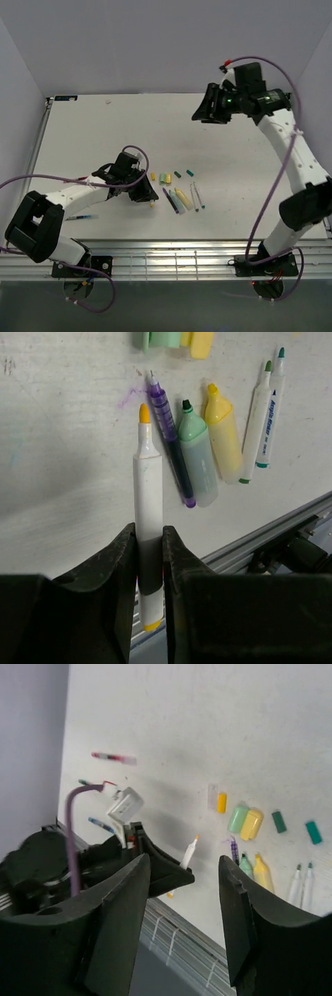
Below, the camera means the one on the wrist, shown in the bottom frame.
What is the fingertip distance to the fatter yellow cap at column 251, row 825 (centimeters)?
roughly 27.3 cm
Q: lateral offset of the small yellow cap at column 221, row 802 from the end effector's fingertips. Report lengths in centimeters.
4.7 cm to the right
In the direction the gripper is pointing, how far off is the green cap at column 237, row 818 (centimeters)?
roughly 19.5 cm
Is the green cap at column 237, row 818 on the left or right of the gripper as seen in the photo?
right
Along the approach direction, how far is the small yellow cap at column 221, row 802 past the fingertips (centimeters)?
roughly 23.4 cm
